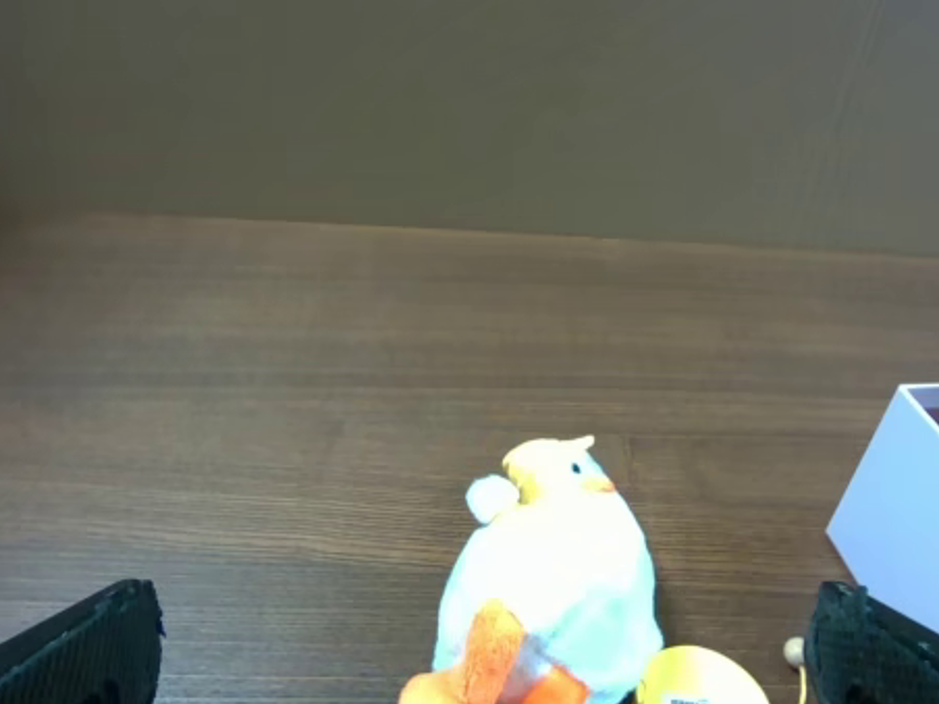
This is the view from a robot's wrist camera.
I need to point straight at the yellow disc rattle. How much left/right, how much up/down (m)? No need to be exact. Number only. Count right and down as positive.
(0.08, 0.15)

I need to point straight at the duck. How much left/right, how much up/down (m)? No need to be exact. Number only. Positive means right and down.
(0.02, 0.10)

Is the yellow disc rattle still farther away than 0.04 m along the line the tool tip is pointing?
yes

